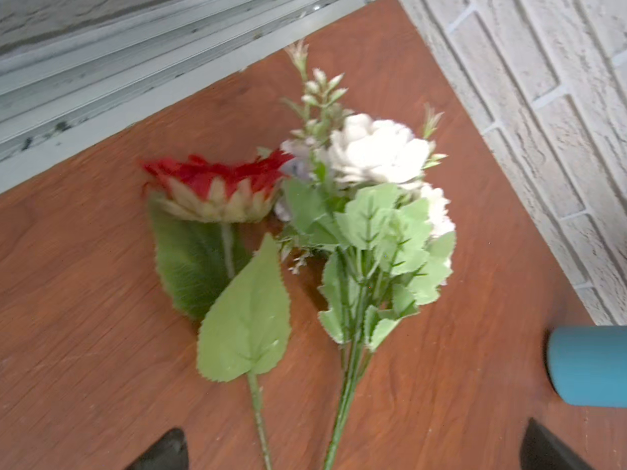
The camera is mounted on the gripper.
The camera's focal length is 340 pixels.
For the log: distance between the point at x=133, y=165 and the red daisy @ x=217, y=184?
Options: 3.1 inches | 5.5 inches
3.1 inches
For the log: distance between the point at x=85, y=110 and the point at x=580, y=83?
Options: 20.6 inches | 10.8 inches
20.6 inches
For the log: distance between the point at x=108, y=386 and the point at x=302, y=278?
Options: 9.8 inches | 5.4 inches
5.4 inches
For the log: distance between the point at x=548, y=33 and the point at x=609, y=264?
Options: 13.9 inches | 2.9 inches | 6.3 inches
13.9 inches
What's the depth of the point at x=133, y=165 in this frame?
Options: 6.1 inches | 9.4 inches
9.4 inches
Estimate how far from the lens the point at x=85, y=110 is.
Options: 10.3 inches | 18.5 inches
10.3 inches
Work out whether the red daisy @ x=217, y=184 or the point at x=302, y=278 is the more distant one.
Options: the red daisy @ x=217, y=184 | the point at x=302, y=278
the point at x=302, y=278
